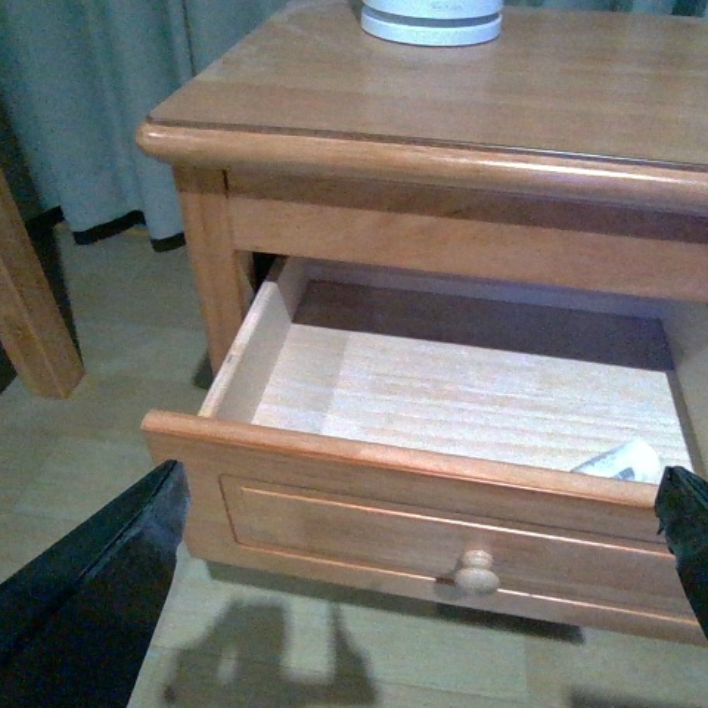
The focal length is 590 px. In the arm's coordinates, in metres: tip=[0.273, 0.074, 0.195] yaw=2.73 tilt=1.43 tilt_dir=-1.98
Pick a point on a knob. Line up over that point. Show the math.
Knob: at (477, 578)
Going straight down, the gripper lands: below the image
Offset right in the image ≈ 0.060 m
Offset up in the image ≈ 0.118 m
Image right, in the arm's axes = (cos(yaw), sin(yaw)) = (cos(2.73), sin(2.73)) = (-0.916, 0.400)
Image up, in the arm's axes = (-sin(yaw), cos(yaw)) = (-0.400, -0.916)
Move = offset right × image right + offset up × image up = 0.060 × (-0.916, 0.400) + 0.118 × (-0.400, -0.916) = (-0.102, -0.084) m
New position = tip + move = (0.273, 0.074) + (-0.102, -0.084) = (0.171, -0.010) m
Distance to move = √((-0.102)² + (-0.084)²) = 0.132 m
Lined up before moving (within 0.02 m)? 0.132 ≥ 0.02, so no
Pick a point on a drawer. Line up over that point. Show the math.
Drawer: at (391, 428)
Going straight down, the gripper lands: below the image
Offset right in the image ≈ 0.018 m
Offset up in the image ≈ 0.269 m
Image right, in the arm's axes = (cos(yaw), sin(yaw)) = (cos(2.73), sin(2.73)) = (-0.916, 0.400)
Image up, in the arm's axes = (-sin(yaw), cos(yaw)) = (-0.400, -0.916)
Move = offset right × image right + offset up × image up = 0.018 × (-0.916, 0.400) + 0.269 × (-0.400, -0.916) = (-0.124, -0.239) m
New position = tip + move = (0.273, 0.074) + (-0.124, -0.239) = (0.149, -0.165) m
Distance to move = √((-0.124)² + (-0.239)²) = 0.269 m
Lined up before moving (within 0.02 m)? 0.269 ≥ 0.02, so no
